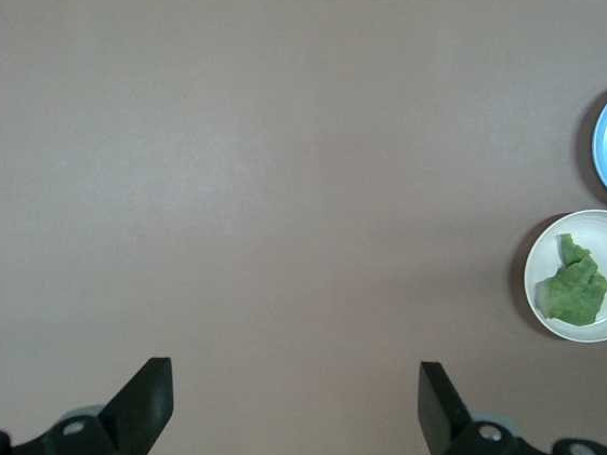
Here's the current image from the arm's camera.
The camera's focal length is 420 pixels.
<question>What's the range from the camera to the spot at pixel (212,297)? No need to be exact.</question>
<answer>It's roughly 64 cm from the lens.</answer>
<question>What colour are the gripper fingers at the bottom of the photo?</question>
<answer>The gripper fingers are black.</answer>
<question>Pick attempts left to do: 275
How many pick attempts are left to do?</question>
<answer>There are 275 pick attempts left to do.</answer>
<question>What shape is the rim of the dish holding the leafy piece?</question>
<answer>Round</answer>
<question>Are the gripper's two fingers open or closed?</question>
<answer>The gripper's fingers are open, with a wide gap between them.</answer>
